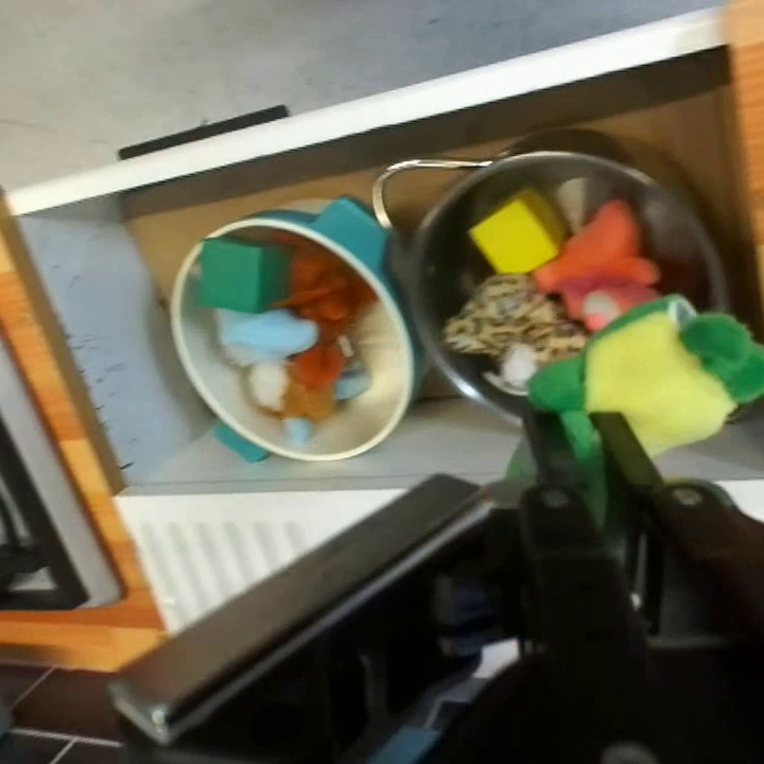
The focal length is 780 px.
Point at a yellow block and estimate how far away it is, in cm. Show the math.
Position in the image: (522, 231)
Edges: (489, 260), (556, 210)
Span in the image = √((556 − 489)² + (260 − 210)²) = 84 px
True span ≈ 3.7 cm
Distance from the camera = focal length × true span / span in the image = 780 × 3.7 / 84 = 34.4 cm
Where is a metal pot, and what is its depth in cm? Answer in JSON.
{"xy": [441, 268], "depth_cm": 34.6}
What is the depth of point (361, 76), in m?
0.91
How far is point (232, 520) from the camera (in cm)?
39.7
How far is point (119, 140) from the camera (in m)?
1.05
